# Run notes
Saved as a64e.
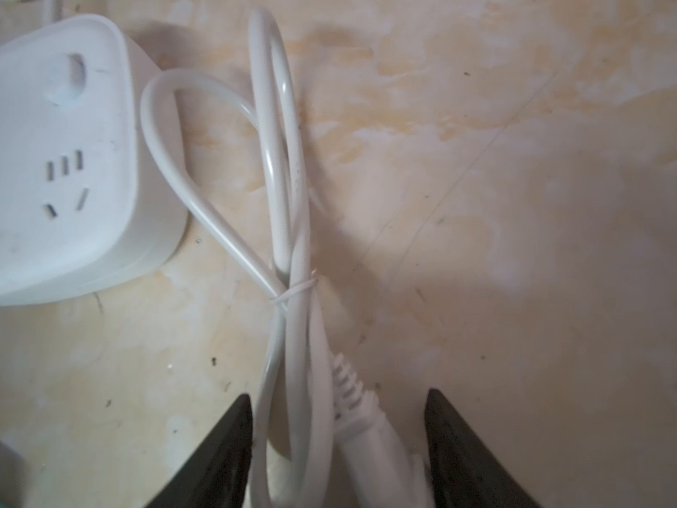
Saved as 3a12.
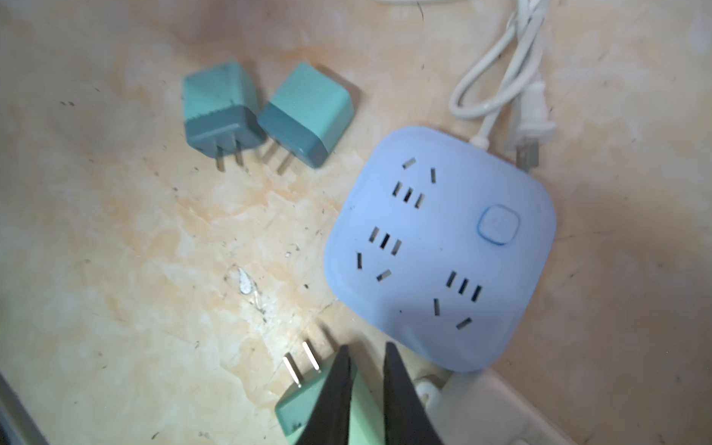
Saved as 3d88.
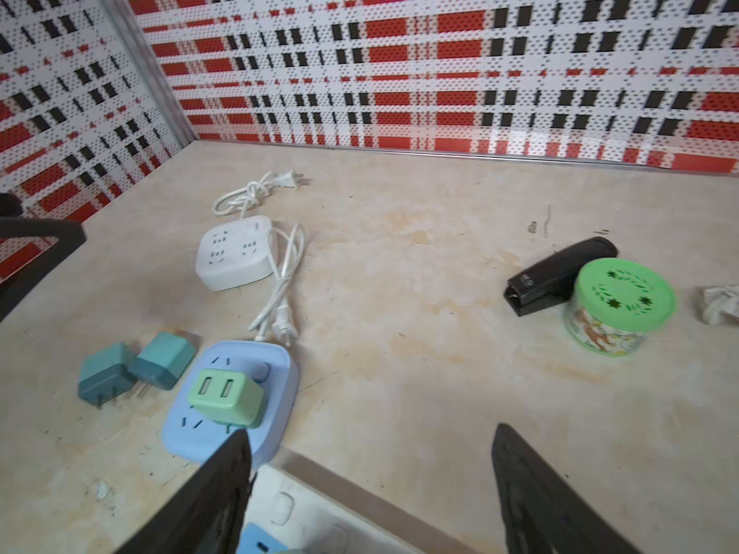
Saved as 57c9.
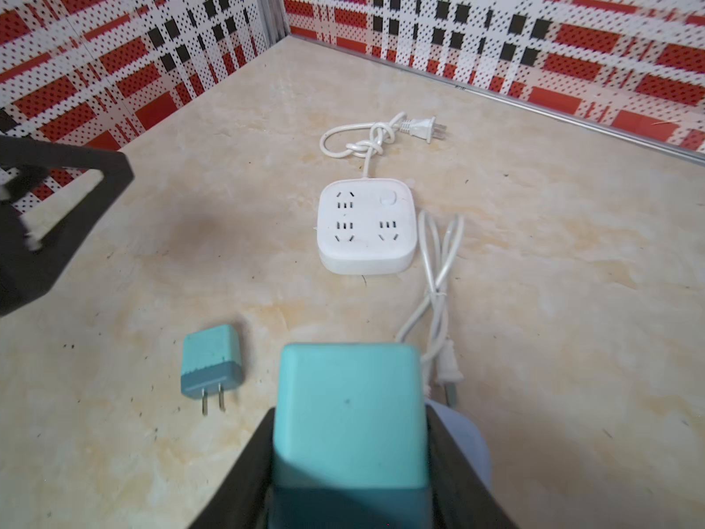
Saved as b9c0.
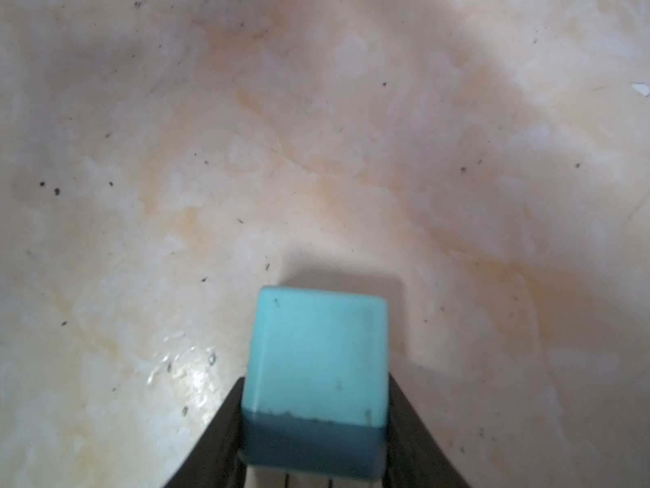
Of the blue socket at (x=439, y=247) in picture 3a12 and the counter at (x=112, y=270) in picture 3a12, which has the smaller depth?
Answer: blue socket
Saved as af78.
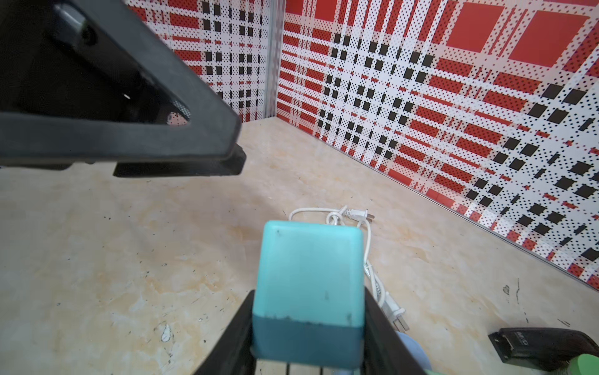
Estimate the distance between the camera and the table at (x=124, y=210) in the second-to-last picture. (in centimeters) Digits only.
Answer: 11.0
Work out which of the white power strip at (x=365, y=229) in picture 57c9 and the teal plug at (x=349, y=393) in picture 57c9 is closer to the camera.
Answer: teal plug
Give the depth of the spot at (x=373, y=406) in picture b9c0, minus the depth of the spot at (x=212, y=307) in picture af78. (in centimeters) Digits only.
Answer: -17.6
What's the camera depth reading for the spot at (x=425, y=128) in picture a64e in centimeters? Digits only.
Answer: 11.2
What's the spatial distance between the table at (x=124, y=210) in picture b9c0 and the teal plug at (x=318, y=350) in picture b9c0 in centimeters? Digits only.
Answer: 9.8
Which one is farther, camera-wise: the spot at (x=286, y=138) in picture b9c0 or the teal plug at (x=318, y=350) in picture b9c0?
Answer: spot at (x=286, y=138) in picture b9c0
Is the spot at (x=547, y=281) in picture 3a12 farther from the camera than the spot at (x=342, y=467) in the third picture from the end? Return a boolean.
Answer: true
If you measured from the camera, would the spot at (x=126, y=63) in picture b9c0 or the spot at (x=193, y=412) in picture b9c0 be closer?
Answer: spot at (x=193, y=412) in picture b9c0
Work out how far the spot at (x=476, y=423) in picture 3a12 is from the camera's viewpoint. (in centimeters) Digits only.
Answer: 11.3
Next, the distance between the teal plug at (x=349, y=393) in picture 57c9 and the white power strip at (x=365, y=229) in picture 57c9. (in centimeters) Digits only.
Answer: 21.8
